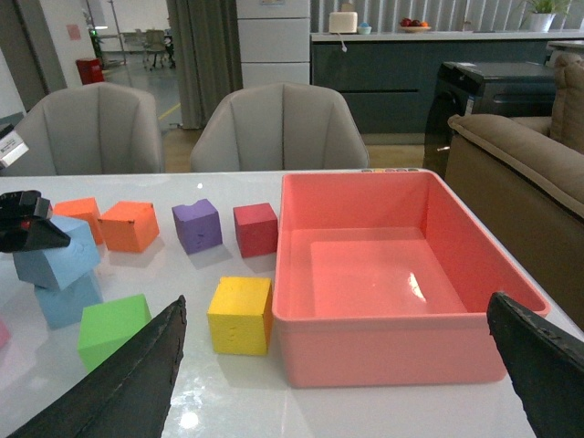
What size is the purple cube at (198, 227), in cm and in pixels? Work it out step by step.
Real size ≈ 7.3 cm
Endpoints: (192, 204), (204, 248)
Size in the image = √((204 − 192)² + (248 − 204)²) = 46 px
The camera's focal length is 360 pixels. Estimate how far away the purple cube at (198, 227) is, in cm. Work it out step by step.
Distance from the camera = focal length × real size / size in the image = 360 × 7.3 / 46 = 57.1 cm
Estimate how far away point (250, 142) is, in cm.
102.9
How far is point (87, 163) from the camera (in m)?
1.075
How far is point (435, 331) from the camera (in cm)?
32.0
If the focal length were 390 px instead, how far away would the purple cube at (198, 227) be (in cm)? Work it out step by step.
Distance from the camera = focal length × real size / size in the image = 390 × 7.3 / 46 = 61.9 cm
